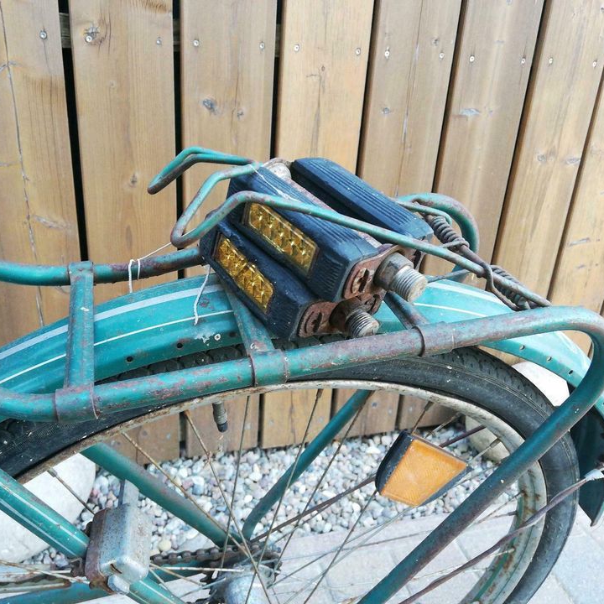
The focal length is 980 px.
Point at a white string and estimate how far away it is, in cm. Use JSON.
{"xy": [201, 292], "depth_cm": 70.9}
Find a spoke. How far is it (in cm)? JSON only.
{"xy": [318, 483], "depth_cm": 94.1}
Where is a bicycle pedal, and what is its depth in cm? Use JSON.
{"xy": [324, 238], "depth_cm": 62.4}
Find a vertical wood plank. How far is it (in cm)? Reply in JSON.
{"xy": [293, 416], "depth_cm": 127.9}
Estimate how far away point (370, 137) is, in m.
1.093
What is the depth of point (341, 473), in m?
1.294
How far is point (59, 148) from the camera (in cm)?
100.7
